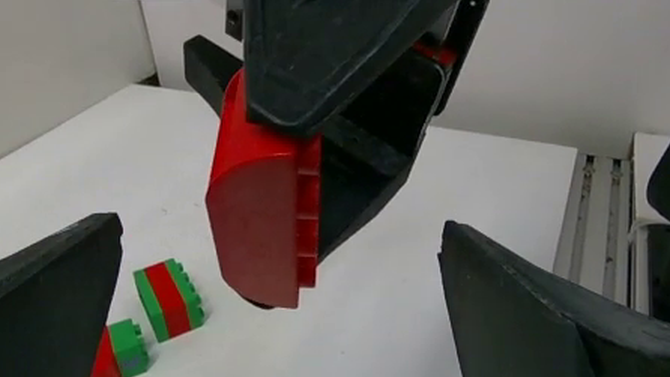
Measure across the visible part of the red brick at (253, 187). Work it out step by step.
Actual span ≈ 2.3 cm
Edge pixels: (208, 187), (320, 187)
Span in the image = 320 - 208 = 112 px
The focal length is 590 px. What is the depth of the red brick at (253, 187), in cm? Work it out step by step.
Depth = focal length · actual span / span in the image = 590 · 2.3 / 112 = 12.1 cm
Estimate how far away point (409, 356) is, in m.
0.457
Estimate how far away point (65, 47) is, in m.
0.854
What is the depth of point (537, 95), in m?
0.746
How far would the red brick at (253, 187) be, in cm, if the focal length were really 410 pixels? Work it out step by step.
Depth = focal length · actual span / span in the image = 410 · 2.3 / 112 = 8.4 cm
